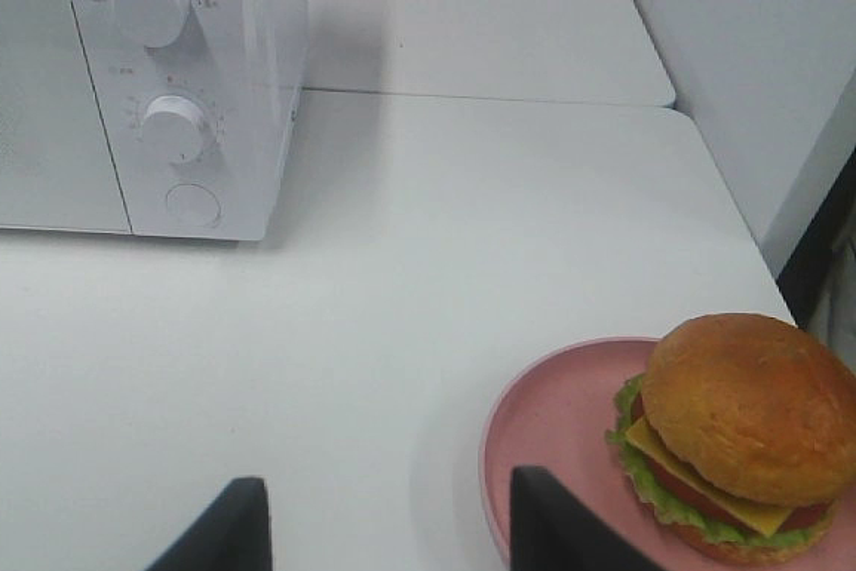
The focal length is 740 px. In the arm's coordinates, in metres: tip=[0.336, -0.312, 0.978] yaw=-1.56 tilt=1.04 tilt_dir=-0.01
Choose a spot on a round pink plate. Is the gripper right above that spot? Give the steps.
Round pink plate: at (552, 436)
Spot straight below the gripper: below the picture
Error right in the picture ≈ 0.113 m
Error up in the picture ≈ 0.163 m
Picture right, in the arm's axes = (cos(yaw), sin(yaw)) = (cos(-1.56), sin(-1.56)) = (0.011, -1.000)
Picture up, in the arm's axes = (-sin(yaw), cos(yaw)) = (1.000, 0.011)
Move = error right × picture right + error up × picture up = 0.113 × (0.011, -1.000) + 0.163 × (1.000, 0.011) = (0.164, -0.111) m
New position = tip + move = (0.336, -0.312) + (0.164, -0.111) = (0.500, -0.423) m
Distance to move = √(0.164² + (-0.111)²) = 0.198 m
Lined up (within 0.02 m)? 0.198 ≥ 0.02, so no
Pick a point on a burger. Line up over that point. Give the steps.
Burger: at (745, 423)
Spot straight below the gripper: below the picture
Error right in the picture ≈ 0.176 m
Error up in the picture ≈ 0.126 m
Picture right, in the arm's axes = (cos(yaw), sin(yaw)) = (cos(-1.56), sin(-1.56)) = (0.011, -1.000)
Picture up, in the arm's axes = (-sin(yaw), cos(yaw)) = (1.000, 0.011)
Move = error right × picture right + error up × picture up = 0.176 × (0.011, -1.000) + 0.126 × (1.000, 0.011) = (0.128, -0.175) m
New position = tip + move = (0.336, -0.312) + (0.128, -0.175) = (0.464, -0.487) m
Distance to move = √(0.128² + (-0.175)²) = 0.217 m
Lined up before the move (within 0.02 m)? 0.217 ≥ 0.02, so no
